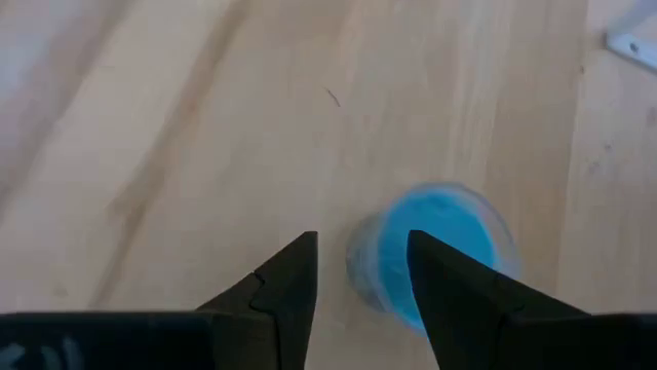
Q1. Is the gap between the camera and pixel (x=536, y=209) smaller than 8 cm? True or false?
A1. False.

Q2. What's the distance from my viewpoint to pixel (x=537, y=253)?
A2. 16.3 cm.

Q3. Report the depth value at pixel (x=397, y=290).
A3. 10.7 cm.

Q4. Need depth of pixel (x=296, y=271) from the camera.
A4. 7.4 cm.

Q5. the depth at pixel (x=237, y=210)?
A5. 14.3 cm.

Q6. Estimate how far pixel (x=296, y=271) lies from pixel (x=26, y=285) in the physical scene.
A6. 11.6 cm.

